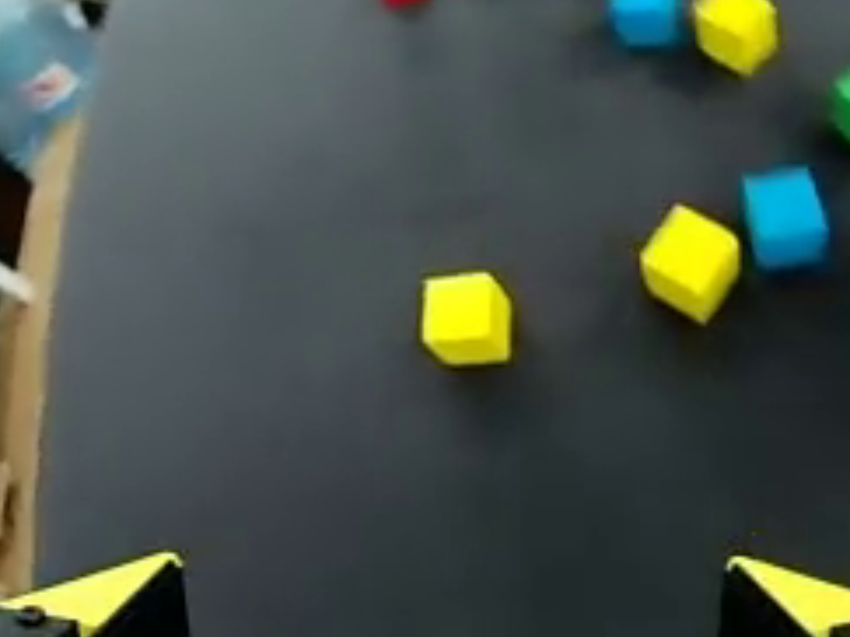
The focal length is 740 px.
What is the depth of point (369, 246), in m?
0.393
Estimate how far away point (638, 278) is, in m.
0.330
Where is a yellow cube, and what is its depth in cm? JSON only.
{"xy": [690, 264], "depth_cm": 29.2}
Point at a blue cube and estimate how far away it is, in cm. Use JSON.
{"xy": [785, 222], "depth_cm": 28.4}
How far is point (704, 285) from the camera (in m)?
0.286
